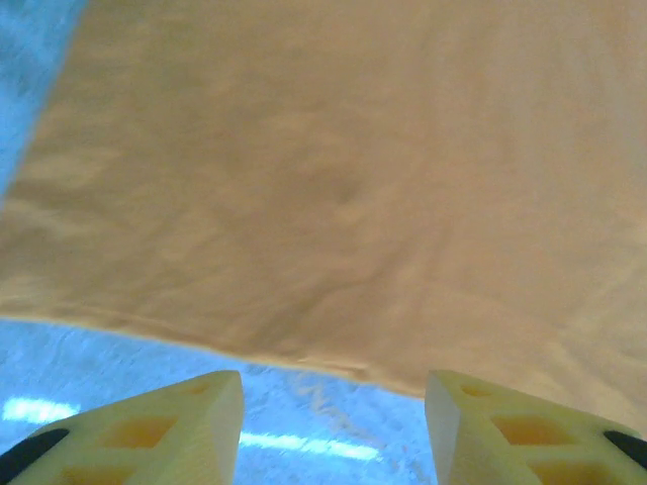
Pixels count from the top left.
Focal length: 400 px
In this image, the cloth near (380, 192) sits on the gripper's right.
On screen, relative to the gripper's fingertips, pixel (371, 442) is lower.
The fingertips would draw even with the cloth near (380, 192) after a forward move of 104 mm.
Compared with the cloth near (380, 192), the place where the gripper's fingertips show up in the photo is lower.
